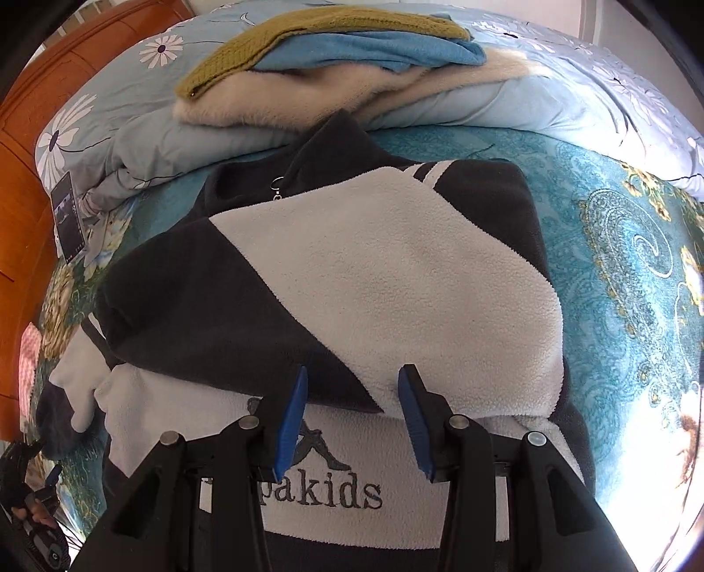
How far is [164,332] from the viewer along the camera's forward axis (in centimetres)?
16.8

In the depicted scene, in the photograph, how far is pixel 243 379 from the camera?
0.140 m

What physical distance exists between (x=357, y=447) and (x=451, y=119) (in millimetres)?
289

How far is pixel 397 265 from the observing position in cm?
15.2

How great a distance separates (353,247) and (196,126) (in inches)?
10.98

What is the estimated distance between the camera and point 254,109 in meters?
0.202

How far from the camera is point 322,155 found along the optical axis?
18.5cm

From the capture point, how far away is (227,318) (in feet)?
0.536

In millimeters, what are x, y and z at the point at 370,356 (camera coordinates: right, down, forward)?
(9, 28, 133)

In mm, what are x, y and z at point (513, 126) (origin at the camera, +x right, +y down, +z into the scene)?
(168, -180, 202)

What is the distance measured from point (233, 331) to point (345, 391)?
3.13 inches

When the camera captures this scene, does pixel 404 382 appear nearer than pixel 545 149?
Yes

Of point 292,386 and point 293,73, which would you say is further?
point 293,73

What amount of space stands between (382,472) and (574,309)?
0.526ft

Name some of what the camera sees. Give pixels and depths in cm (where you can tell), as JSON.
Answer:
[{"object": "jacket", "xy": [352, 273], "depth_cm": 15.7}, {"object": "pale blue daisy-print duvet", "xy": [550, 106]}]

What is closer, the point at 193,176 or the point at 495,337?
the point at 495,337

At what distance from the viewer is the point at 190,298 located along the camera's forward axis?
0.575 feet

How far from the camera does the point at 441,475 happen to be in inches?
2.53
